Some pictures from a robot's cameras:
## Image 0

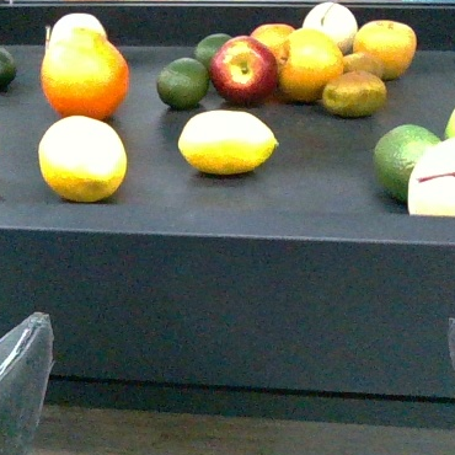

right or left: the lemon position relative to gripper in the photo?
left
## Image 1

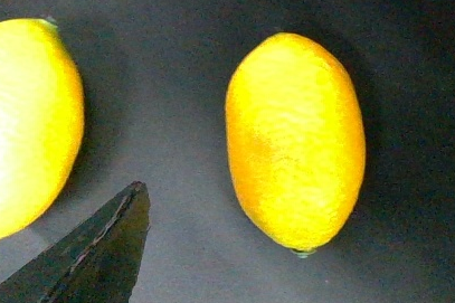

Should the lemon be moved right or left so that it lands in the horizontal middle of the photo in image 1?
left
